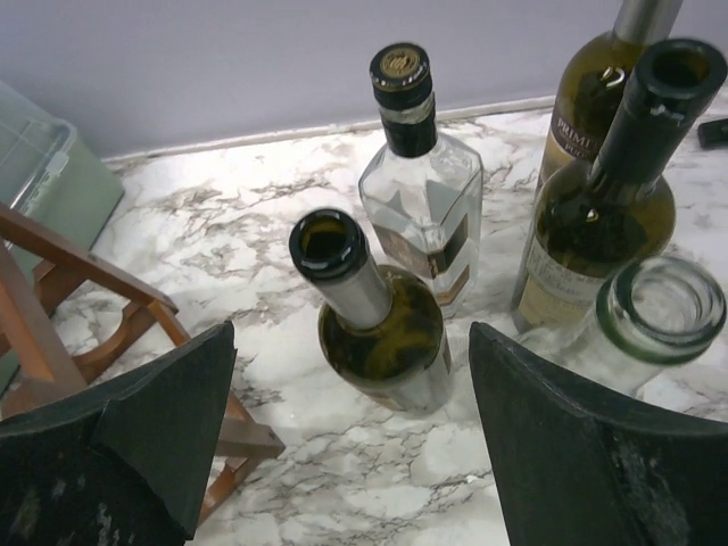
Query: Quick one: depth of the surface at (329,345) (cm)? Return JSON.
Result: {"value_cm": 24.9}
Query: At what distance from the camera does the surface at (577,168) appear (cm)? Return JSON.
Result: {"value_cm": 24.2}
Query: camera to the surface at (126,52) longer than camera to the surface at (388,203)? Return JSON.
Result: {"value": true}
Query: What's the range from the camera to the surface at (630,412) (cm)? Return JSON.
Result: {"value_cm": 7.4}
Query: So how far away from us is the surface at (66,206) in this picture (cm)? Return JSON.
Result: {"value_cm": 51.4}
Query: Could you check if the surface at (477,107) is closer to the camera than 40 centimetres? Return JSON.
Result: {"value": false}
Query: Now find how far the surface at (577,168) is from the surface at (388,203). Answer in cm. Return JSON.
Result: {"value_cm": 10.9}
Query: Please give distance of the surface at (329,345) from the surface at (477,107). Answer in cm. Return JSON.
Result: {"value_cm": 40.3}
